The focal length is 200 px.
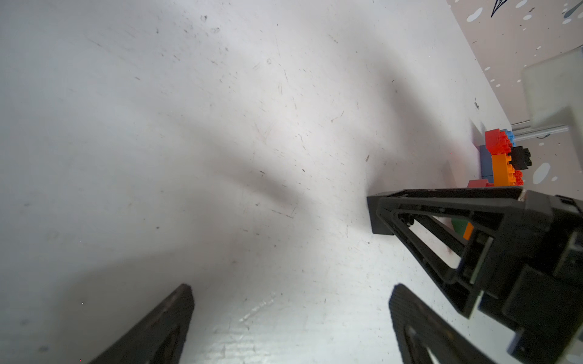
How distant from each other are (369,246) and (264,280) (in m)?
0.10

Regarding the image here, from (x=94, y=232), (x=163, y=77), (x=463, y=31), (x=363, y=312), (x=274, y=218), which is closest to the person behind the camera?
(x=94, y=232)

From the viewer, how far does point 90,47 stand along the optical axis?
0.290ft

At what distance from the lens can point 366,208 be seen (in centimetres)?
18.0

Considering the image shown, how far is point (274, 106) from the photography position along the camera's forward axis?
13.9cm

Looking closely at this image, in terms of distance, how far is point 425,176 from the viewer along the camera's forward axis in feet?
0.84

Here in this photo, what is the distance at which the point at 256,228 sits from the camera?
12.1cm

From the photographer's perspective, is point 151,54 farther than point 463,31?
No

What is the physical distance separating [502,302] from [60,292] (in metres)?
0.20

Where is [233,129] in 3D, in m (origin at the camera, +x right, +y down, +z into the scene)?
(-0.034, -0.027, 0.120)

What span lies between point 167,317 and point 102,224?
4.5 cm

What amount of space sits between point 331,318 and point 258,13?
0.676 feet

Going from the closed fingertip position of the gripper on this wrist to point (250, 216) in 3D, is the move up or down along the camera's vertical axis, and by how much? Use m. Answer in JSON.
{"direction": "up", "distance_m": 0.029}

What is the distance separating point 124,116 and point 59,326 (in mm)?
79

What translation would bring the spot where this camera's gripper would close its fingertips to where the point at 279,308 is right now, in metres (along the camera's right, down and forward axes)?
(-0.007, 0.023, 0.028)

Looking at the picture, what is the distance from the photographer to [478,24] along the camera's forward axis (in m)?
0.46

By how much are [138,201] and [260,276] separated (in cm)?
7.2

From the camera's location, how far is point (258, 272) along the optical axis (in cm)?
11.9

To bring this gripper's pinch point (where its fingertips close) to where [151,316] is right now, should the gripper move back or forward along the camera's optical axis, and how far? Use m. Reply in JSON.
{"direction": "back", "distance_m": 0.022}

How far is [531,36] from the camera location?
462mm

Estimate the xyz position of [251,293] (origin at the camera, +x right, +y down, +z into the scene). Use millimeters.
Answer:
(-22, 61, 115)

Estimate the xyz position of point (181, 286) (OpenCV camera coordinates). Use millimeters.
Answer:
(-48, 45, 90)

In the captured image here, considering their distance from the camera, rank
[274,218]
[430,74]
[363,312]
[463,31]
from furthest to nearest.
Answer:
1. [463,31]
2. [430,74]
3. [363,312]
4. [274,218]

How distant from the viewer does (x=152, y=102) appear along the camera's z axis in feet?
0.32

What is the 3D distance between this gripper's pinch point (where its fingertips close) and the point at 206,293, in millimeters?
43

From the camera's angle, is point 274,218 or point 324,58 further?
point 324,58
